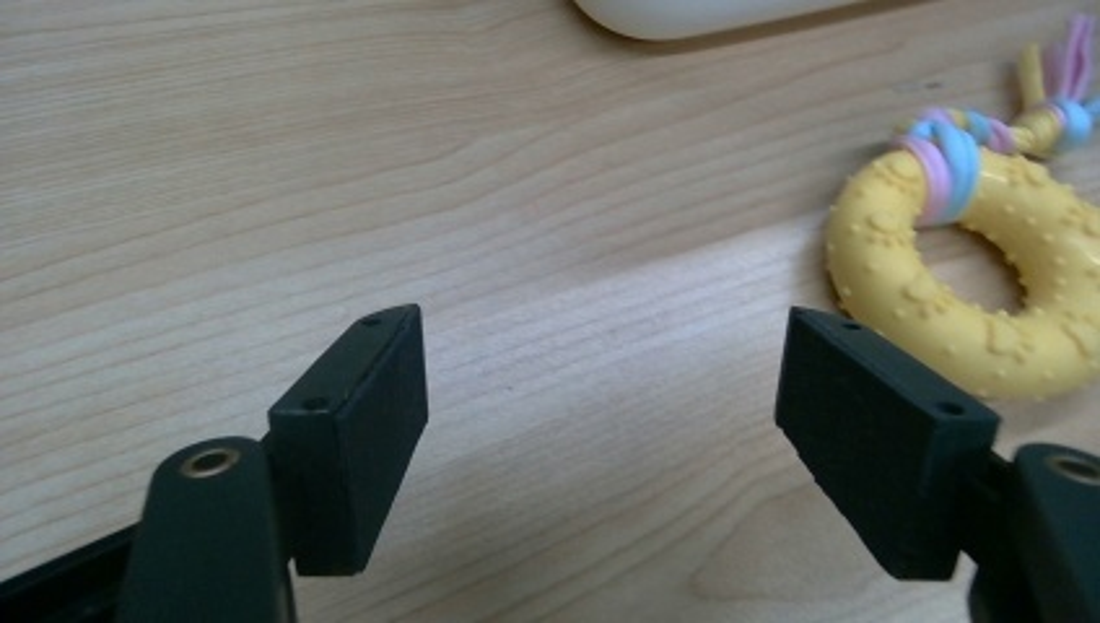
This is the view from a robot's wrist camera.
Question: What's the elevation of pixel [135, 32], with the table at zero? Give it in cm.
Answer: 0.0

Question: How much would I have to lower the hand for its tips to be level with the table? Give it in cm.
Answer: 2.2

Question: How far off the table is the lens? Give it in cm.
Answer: 12.7

